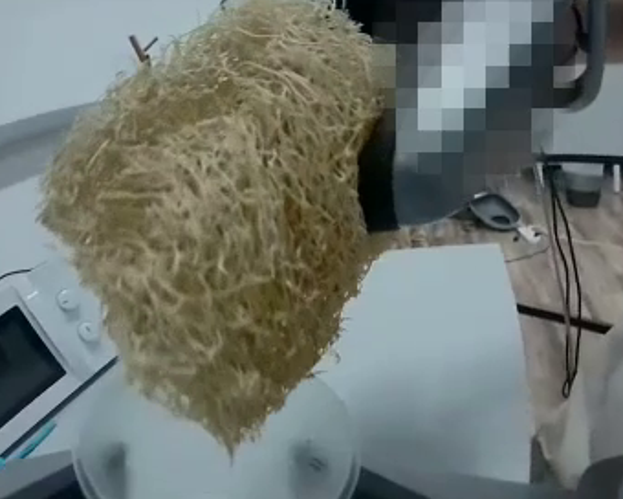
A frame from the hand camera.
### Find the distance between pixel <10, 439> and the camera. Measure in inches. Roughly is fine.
The camera sees pixel <10, 439> at a depth of 8 inches.

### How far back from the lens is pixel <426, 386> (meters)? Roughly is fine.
The depth of pixel <426, 386> is 0.26 meters.

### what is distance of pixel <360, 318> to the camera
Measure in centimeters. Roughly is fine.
The distance between the lens and pixel <360, 318> is 39 centimeters.

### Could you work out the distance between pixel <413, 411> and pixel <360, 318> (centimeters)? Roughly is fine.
The estimated distance from pixel <360, 318> to pixel <413, 411> is 16 centimeters.

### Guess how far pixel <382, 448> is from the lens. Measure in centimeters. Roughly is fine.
The z-distance from the camera to pixel <382, 448> is 21 centimeters.

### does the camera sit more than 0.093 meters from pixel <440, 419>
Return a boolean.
true

